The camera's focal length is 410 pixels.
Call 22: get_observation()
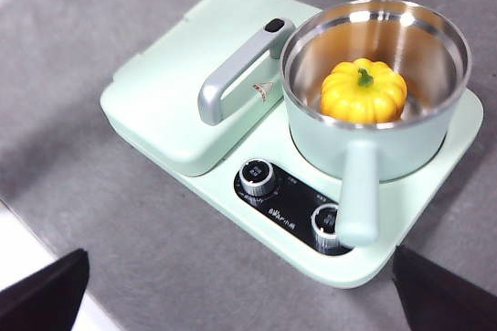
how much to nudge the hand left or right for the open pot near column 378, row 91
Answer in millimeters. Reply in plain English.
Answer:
Best guess: 125 mm to the right.
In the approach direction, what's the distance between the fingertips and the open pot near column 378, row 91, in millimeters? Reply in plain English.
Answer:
Roughly 268 mm.
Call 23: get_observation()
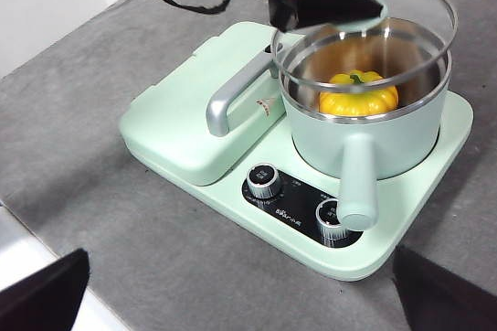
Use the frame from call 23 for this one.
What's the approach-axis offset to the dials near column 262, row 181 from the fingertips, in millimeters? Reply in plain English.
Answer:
Something like 273 mm.
